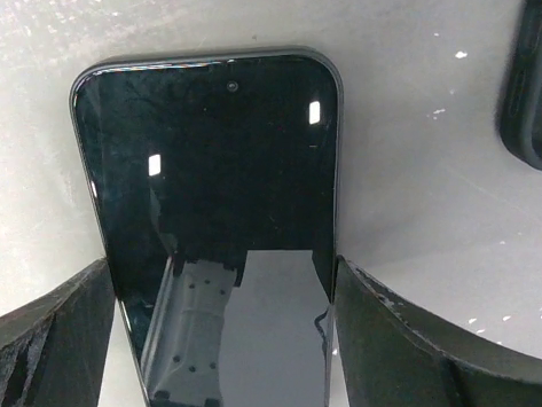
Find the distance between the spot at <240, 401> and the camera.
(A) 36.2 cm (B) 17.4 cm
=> (B) 17.4 cm
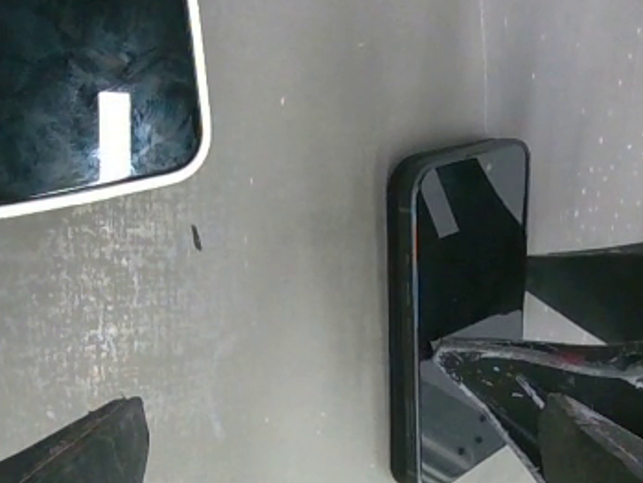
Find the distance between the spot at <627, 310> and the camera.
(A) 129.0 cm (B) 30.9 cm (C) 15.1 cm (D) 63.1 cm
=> (B) 30.9 cm
